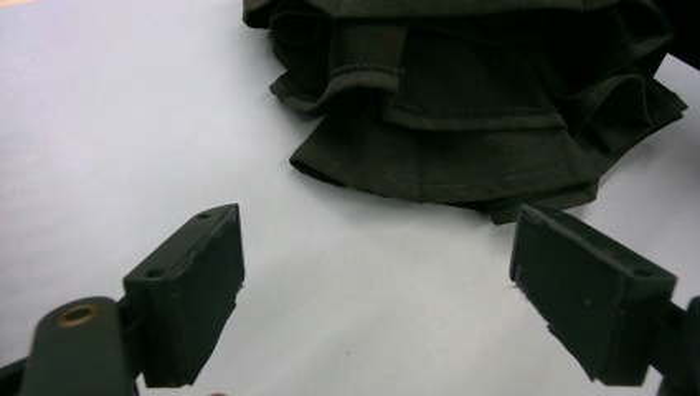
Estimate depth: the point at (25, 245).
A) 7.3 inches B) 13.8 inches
A
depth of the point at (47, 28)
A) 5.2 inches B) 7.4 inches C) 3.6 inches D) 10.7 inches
D
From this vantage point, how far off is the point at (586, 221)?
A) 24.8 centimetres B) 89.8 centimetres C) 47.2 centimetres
A
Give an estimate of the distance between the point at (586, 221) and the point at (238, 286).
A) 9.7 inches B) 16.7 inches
A
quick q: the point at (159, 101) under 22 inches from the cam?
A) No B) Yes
B
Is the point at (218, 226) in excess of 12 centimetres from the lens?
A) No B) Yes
A
